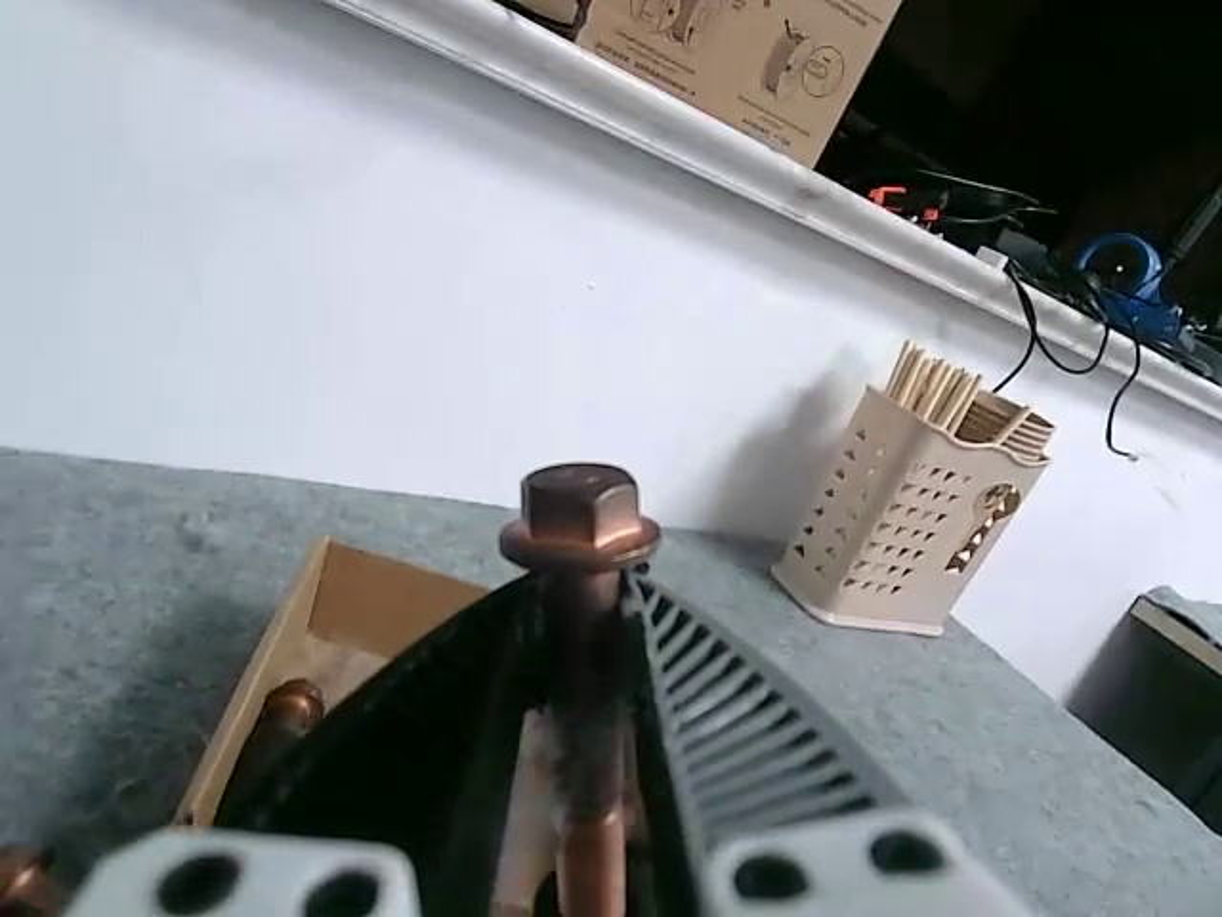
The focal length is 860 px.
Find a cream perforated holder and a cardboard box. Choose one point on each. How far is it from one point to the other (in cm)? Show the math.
Cream perforated holder: pixel (913, 505), depth ≈ 62.7 cm
Cardboard box: pixel (774, 67), depth ≈ 54.9 cm
Offset in the image plane ≈ 30.5 cm
Depth offset = 62.7 - 54.9 = 7.8 cm
Straight-line distance = √(offset in the image plane² + depth offset²) = √(30.5² + 7.8²) = 31.5 cm
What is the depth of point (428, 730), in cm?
9.7
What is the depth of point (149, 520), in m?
0.416
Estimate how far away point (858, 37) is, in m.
0.566
